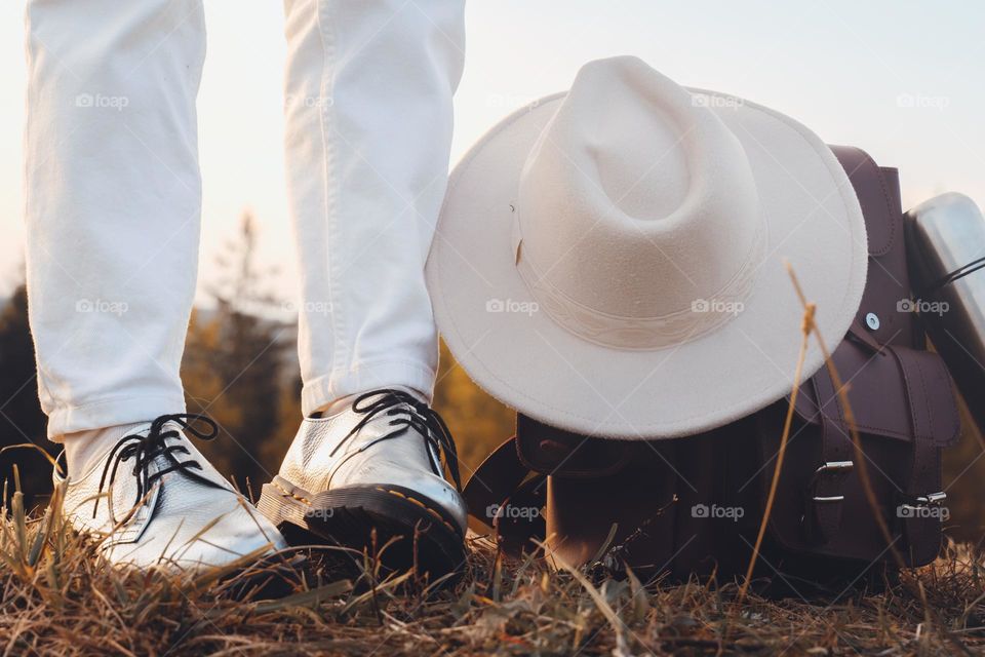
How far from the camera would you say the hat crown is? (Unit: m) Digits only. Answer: 1.105
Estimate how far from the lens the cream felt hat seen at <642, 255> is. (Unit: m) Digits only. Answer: 1.080
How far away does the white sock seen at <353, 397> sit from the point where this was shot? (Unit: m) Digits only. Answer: 1.107
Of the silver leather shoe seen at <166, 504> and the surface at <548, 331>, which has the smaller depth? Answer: silver leather shoe seen at <166, 504>
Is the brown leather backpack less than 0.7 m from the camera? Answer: no
